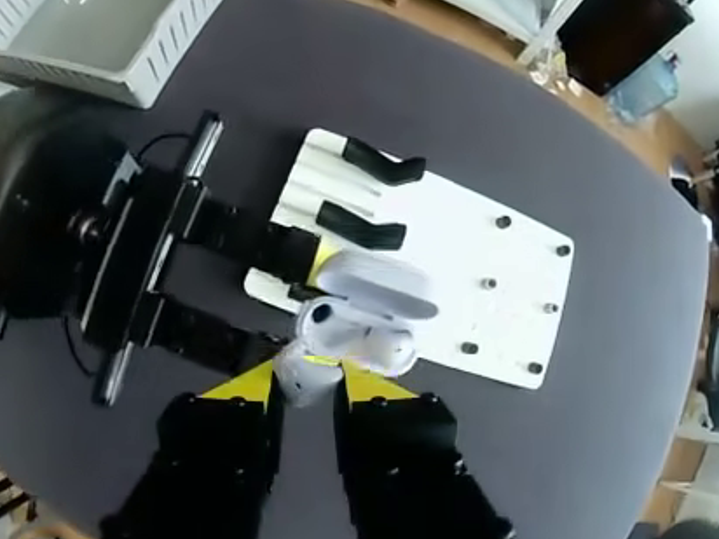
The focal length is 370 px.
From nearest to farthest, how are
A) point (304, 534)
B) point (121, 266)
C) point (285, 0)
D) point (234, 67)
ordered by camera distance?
point (121, 266) → point (304, 534) → point (234, 67) → point (285, 0)

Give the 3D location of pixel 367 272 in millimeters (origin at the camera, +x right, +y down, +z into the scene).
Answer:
(3, 1, 126)

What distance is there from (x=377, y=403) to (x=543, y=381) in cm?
31.7

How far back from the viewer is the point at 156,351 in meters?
0.271

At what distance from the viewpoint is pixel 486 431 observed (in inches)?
12.45

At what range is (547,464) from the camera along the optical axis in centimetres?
32.6

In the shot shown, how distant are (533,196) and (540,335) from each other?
0.142m

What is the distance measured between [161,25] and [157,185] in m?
0.220

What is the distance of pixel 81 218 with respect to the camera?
8.4cm

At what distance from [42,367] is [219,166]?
26.3 centimetres

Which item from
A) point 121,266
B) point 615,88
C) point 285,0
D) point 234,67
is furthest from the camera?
point 615,88

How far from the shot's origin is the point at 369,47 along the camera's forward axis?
0.341m

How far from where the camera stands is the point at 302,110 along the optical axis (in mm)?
319

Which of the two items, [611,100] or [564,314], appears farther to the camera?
[611,100]

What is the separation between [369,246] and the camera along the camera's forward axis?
0.296 meters

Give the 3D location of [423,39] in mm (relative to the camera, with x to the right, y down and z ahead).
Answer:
(79, -257, 355)

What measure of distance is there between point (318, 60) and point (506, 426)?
41.1 cm

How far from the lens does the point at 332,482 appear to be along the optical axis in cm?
28.6

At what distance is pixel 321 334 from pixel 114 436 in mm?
268

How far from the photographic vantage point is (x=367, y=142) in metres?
0.326

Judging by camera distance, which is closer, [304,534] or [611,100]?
[304,534]

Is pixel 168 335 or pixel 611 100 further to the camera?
pixel 611 100

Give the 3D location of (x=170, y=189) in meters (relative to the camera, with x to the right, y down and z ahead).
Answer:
(-0.072, -0.030, 0.126)
